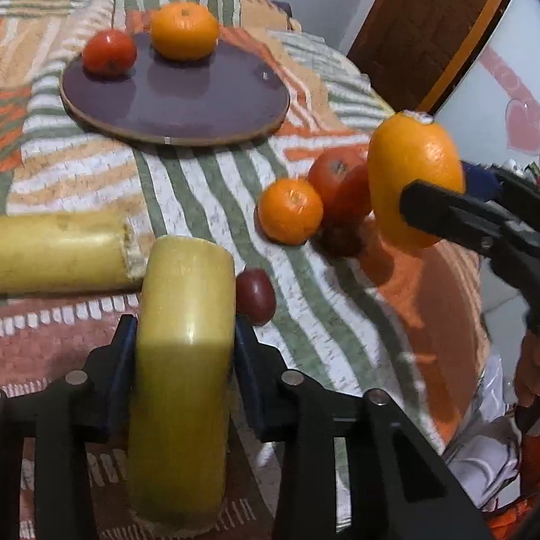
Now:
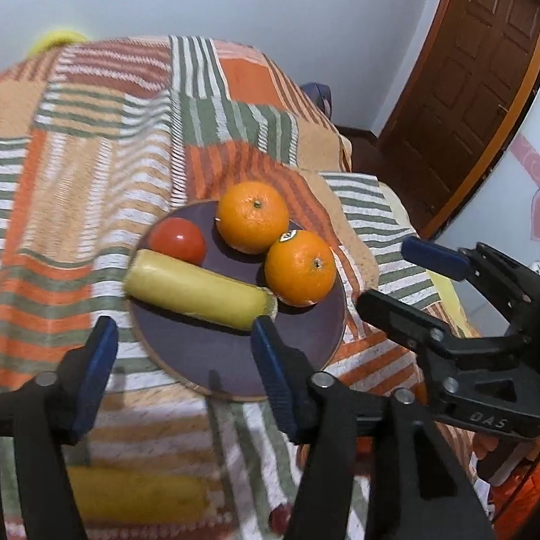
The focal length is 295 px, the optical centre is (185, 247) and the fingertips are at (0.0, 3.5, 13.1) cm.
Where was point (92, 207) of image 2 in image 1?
[39, 54]
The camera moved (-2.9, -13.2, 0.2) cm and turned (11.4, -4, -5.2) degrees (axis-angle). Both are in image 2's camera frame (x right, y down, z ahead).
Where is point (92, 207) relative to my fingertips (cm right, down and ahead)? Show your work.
In image 1: (39, 54)
Lens distortion: too large to triangulate
Estimated depth ≈ 29.1 cm
Right of the camera ≈ -9.6 cm
Down from the camera ≈ -4.1 cm
From the fingertips = (right, down, depth) − fingertips = (-9.6, -4.1, 29.1) − (0.0, 3.5, 13.1) = (-9.6, -7.6, 16.0) cm
Between the fingers? no
